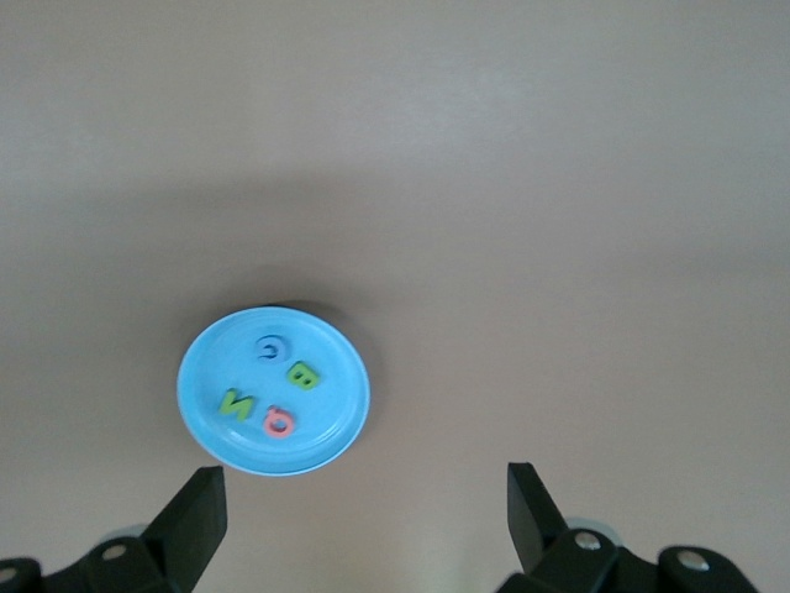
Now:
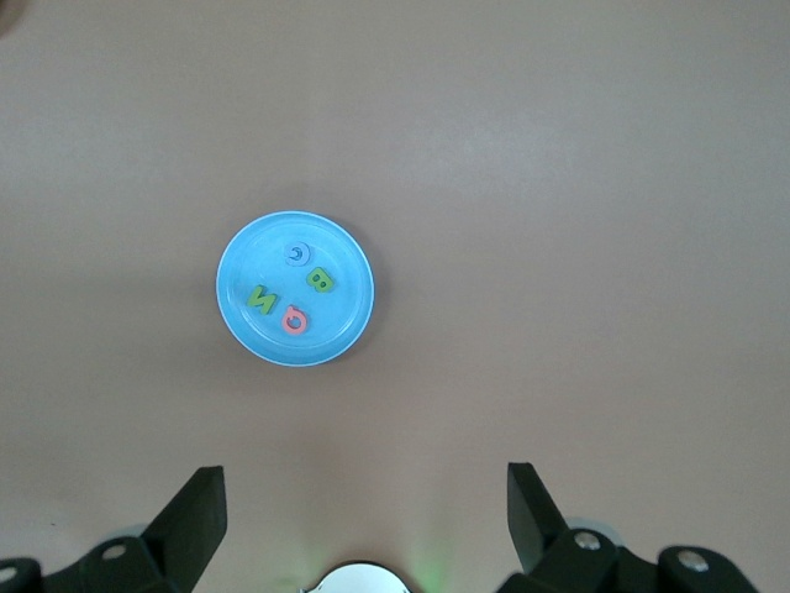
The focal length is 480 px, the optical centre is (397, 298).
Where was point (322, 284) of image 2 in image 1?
[306, 381]
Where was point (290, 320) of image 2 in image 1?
[274, 424]
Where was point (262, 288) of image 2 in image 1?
[235, 392]
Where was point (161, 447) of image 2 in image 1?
hidden
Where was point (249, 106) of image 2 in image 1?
[183, 181]
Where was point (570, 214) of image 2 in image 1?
[591, 266]
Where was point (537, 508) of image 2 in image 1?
on the gripper
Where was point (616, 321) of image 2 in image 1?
[647, 377]
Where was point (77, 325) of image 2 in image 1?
[16, 458]
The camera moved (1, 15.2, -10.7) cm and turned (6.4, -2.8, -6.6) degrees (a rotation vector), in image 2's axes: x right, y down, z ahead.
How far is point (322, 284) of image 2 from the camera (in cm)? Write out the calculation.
In image 1: (306, 381)
Lens distortion: small
Corrected for the turn = (306, 381) rotated by (-6.4, 2.8, 6.6) degrees = (316, 426)
Disparity in y = 426 − 284 = 142 px
Pixels from centre = 426 − 298 = 128 px
Depth = (focal length × move down − pixels from centre × move ahead) / disparity = (480 × 15.2 − 128 × (-10.7)) / 142 = (7296 − (-1369.6)) / 142 = 8665.6 / 142 = 61.0 cm
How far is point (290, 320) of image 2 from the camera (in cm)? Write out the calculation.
In image 1: (274, 424)
Lens distortion: small
Corrected for the turn = (274, 424) rotated by (-6.4, 2.8, 6.6) degrees = (278, 467)
Disparity in y = 467 − 320 = 147 px
Pixels from centre = 467 − 298 = 169 px
Depth = (focal length × move down − pixels from centre × move ahead) / disparity = (480 × 15.2 − 169 × (-10.7)) / 147 = (7296 − (-1808.3)) / 147 = 9104.3 / 147 = 61.9 cm
